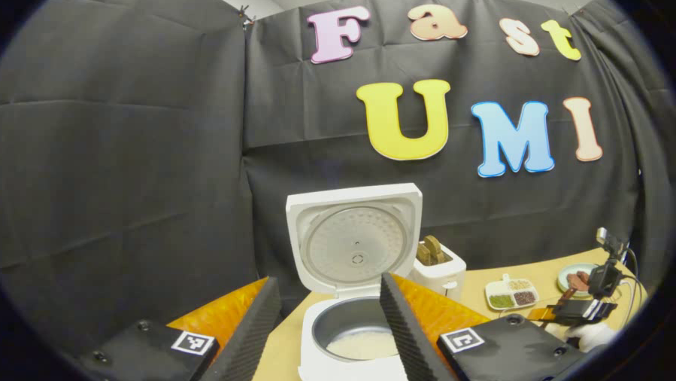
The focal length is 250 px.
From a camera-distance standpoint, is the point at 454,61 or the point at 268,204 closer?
the point at 454,61

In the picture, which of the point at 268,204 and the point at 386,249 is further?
the point at 268,204

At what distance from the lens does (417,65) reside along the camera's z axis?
831mm

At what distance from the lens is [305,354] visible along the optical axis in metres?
0.327

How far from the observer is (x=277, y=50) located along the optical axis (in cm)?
99.5

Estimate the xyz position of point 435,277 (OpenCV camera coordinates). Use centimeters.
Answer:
(25.1, 25.8, 55.0)

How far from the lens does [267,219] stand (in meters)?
1.063

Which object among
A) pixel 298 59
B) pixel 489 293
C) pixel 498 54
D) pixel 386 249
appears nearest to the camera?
pixel 386 249

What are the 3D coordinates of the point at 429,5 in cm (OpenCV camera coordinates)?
(46.0, -98.4, 75.1)

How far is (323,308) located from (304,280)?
8.4 cm

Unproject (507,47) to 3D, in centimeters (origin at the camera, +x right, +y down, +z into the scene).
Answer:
(78.0, -70.1, 68.6)

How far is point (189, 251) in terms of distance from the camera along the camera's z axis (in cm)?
73.2

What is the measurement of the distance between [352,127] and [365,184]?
0.267 m

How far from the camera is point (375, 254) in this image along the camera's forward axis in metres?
0.503

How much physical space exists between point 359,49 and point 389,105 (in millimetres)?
351

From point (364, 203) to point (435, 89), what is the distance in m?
0.685

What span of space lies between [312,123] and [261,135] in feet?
0.826

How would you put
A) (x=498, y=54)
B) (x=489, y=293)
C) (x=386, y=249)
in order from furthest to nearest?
(x=498, y=54) → (x=489, y=293) → (x=386, y=249)

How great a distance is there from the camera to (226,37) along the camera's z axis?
0.901 m

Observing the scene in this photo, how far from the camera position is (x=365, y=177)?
0.949m

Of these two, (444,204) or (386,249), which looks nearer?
(386,249)

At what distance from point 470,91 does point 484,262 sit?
0.813 meters

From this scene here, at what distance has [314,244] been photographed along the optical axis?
1.550 feet
